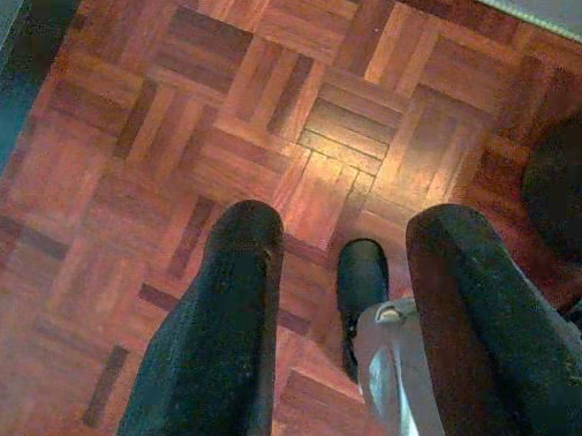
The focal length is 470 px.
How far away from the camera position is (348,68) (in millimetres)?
660

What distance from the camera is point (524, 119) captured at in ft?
2.07

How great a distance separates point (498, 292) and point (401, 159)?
0.60 m

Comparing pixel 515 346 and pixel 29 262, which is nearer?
pixel 515 346

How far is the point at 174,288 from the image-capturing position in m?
0.68

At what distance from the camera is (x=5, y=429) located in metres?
0.70

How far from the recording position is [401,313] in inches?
11.17

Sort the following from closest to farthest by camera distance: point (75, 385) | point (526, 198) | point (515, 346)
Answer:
point (515, 346) → point (526, 198) → point (75, 385)

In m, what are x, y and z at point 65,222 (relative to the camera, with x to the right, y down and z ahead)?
(-0.331, 0.005, 0.702)

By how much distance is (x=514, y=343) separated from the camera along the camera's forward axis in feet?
0.20

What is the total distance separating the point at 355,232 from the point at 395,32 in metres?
0.29

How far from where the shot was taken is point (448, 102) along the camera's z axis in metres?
0.64

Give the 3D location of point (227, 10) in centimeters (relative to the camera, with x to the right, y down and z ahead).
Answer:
(-9.3, -30.4, 67.9)

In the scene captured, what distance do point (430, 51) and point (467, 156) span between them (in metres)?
0.16

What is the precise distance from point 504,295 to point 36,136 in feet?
2.54

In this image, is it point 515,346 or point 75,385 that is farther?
point 75,385

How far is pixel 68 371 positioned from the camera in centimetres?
69.4

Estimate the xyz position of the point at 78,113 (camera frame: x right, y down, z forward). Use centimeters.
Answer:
(-31.5, -15.6, 70.3)

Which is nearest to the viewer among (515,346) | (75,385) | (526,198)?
(515,346)

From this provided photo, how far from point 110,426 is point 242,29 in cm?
60.1

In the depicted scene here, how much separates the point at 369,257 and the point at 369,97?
22.7 centimetres

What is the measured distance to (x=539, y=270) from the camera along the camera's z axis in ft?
2.07

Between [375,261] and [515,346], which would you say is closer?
[515,346]
